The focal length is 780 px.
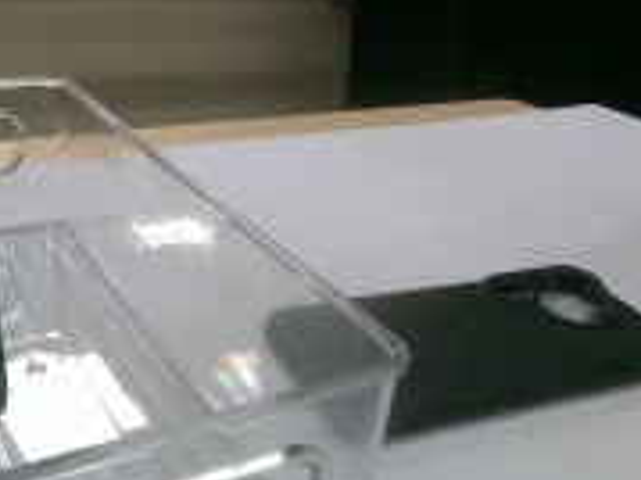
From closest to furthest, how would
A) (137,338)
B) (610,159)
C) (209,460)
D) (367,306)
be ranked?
(209,460) < (137,338) < (367,306) < (610,159)

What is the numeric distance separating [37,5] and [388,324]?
142.8 centimetres

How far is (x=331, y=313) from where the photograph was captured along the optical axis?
0.19 metres

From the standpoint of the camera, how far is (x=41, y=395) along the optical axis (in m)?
0.27

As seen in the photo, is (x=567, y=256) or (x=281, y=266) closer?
(x=281, y=266)

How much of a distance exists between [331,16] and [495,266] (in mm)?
1727

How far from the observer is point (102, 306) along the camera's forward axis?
316mm

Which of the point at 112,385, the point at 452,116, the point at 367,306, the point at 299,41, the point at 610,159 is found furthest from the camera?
the point at 299,41

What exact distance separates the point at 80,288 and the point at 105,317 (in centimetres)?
2.5

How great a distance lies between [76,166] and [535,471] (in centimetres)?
22.5

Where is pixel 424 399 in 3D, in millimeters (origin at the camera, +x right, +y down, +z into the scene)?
(36, 55, 272)

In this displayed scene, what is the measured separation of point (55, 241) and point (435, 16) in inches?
56.22

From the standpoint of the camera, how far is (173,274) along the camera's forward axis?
10.79 inches

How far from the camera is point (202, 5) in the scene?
175.5 cm

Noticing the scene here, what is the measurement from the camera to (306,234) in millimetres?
406

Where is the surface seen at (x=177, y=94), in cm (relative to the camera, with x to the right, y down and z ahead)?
(-33.8, -34.3, 181.0)

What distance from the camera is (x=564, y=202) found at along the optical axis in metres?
0.50

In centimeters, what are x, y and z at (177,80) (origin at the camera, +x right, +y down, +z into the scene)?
(-33.5, -37.3, 179.2)

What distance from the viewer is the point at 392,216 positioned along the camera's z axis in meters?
0.44

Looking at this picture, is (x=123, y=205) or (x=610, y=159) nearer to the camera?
(x=123, y=205)

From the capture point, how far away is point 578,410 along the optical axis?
0.29 m

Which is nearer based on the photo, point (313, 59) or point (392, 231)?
point (392, 231)

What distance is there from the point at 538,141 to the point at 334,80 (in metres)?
1.54
